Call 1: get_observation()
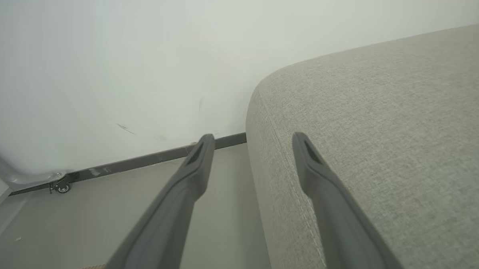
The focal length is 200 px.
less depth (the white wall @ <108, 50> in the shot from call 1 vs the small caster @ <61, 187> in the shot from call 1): The white wall
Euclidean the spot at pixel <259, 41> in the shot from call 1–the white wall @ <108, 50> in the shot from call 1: 41.5 centimetres
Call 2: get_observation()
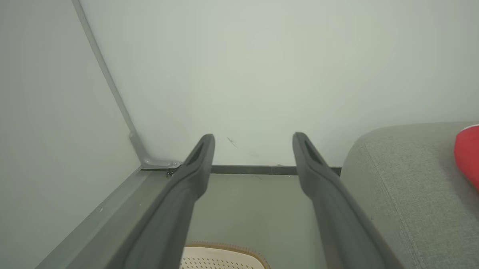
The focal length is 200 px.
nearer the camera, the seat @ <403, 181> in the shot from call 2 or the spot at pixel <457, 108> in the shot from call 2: The seat @ <403, 181> in the shot from call 2
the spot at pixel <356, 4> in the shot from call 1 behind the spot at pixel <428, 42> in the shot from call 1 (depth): 24.9 centimetres
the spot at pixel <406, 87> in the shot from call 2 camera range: 58.1 centimetres
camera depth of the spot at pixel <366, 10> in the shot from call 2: 52.8 centimetres
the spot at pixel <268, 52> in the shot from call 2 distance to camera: 65.7 centimetres
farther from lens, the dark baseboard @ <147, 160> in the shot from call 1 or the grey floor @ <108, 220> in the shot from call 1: The dark baseboard
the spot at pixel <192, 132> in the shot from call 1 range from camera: 72.9 centimetres
